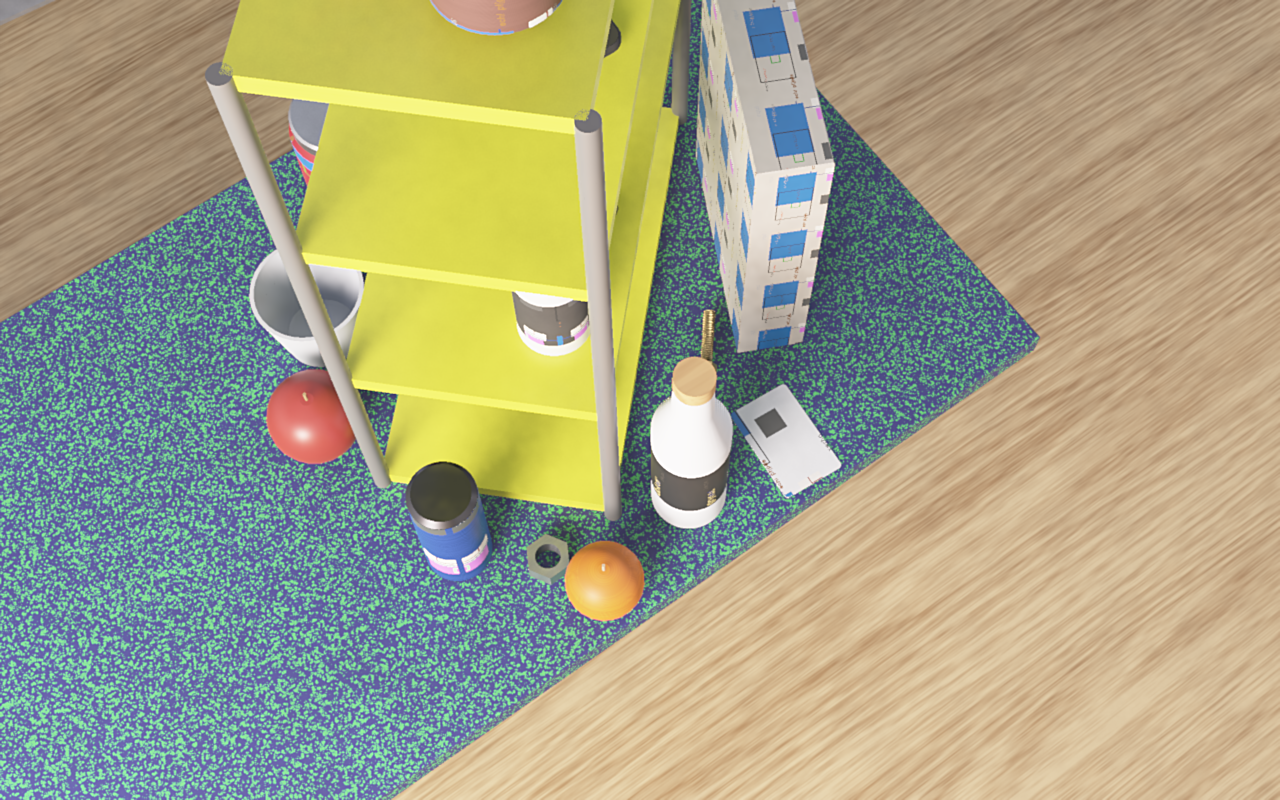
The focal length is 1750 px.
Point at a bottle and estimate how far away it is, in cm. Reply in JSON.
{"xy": [690, 448], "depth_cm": 126.0}
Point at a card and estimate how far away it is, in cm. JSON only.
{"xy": [785, 440], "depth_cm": 142.9}
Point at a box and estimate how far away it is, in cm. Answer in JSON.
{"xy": [762, 165], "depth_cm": 119.7}
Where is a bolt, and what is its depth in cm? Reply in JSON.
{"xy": [708, 337], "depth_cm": 145.4}
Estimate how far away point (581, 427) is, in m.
1.421
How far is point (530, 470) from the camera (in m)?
1.406
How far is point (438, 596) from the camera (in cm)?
138.0
